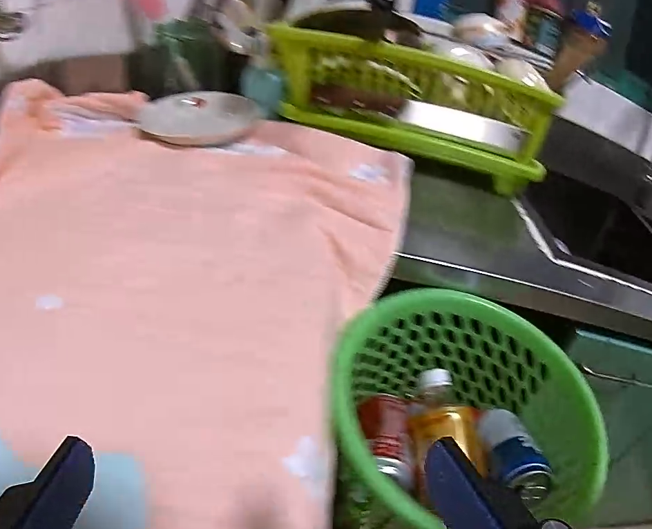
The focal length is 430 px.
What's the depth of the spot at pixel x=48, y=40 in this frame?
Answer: ~55.0 cm
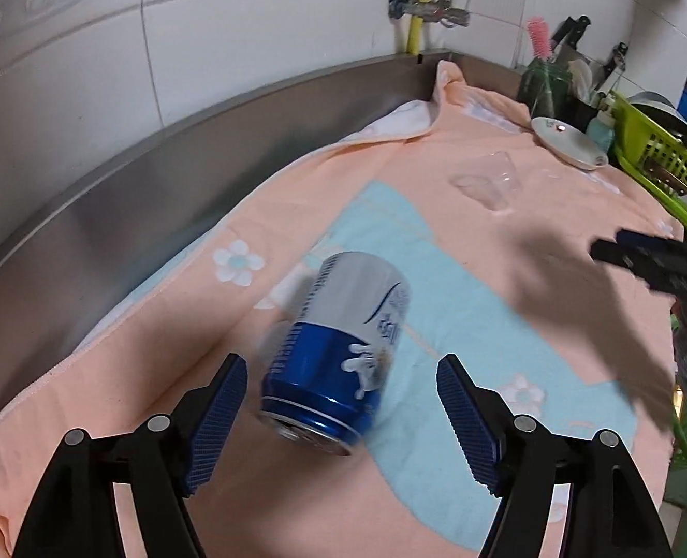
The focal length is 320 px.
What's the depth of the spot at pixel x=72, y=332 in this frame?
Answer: ~17.9 cm
